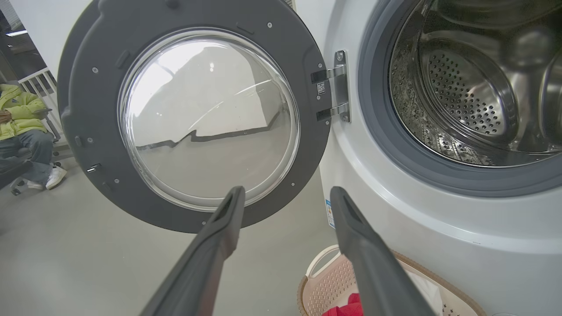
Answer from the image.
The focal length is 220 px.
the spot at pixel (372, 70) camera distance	35.1 centimeters
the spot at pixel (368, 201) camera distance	45.4 centimeters
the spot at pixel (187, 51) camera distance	29.7 centimeters
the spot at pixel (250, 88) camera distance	34.1 centimeters
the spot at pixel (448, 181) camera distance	32.0 centimeters
